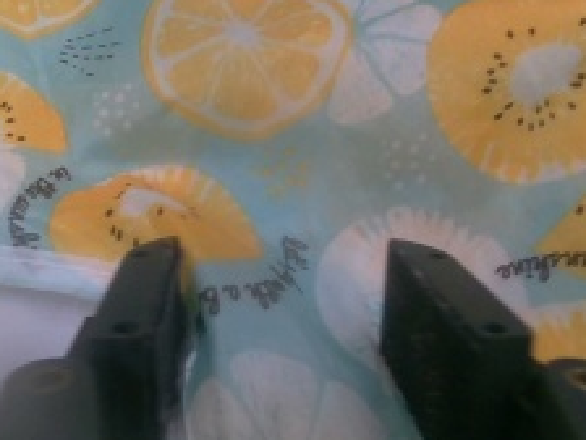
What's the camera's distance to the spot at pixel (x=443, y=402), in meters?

about 0.077 m

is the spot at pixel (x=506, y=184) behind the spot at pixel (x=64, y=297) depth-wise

yes

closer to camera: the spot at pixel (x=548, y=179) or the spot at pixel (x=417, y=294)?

the spot at pixel (x=417, y=294)

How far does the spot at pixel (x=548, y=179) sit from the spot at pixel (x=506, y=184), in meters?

about 0.008 m

